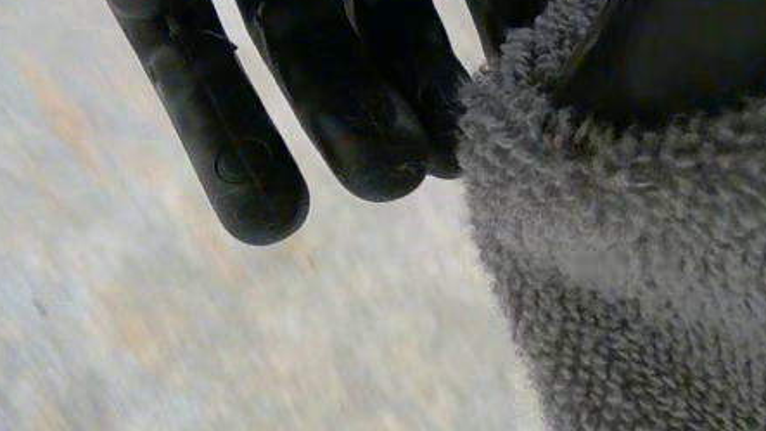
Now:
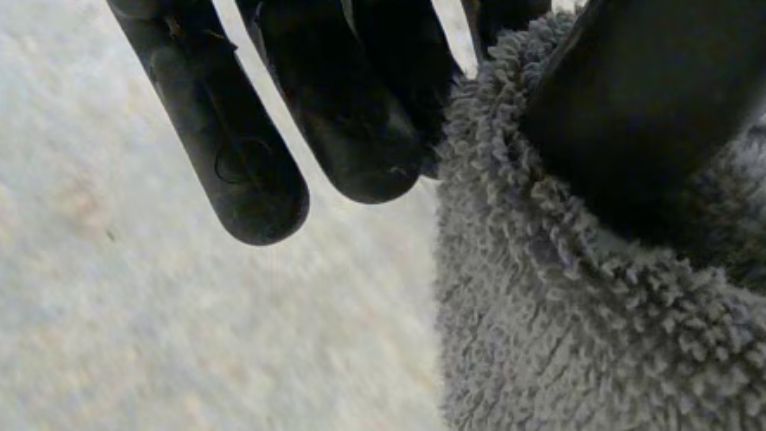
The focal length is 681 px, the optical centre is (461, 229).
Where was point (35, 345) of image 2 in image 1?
[254, 363]
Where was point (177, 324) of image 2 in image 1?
[372, 346]
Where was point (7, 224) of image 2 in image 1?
[228, 255]
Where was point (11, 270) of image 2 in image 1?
[232, 297]
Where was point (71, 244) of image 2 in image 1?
[281, 273]
